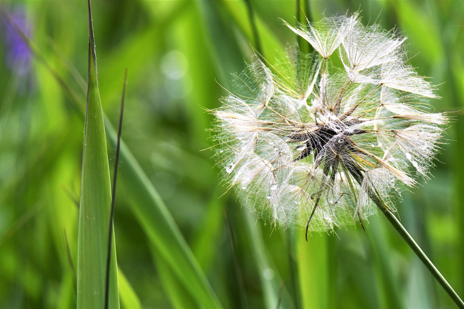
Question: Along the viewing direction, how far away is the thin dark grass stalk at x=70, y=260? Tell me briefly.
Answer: Roughly 6.6 inches.

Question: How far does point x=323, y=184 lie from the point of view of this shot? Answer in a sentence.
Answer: I'd say 5.6 inches.

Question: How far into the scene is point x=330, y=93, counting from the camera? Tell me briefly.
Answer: Looks like 5.9 inches.

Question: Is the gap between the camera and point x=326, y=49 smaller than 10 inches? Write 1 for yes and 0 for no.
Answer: 1

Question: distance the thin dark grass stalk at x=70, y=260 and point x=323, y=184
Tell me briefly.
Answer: Around 3.7 inches, point to point.

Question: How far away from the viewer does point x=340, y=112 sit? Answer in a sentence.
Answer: Its depth is about 5.8 inches.

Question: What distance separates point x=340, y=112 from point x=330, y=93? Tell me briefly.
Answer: Roughly 0.3 inches in a straight line.

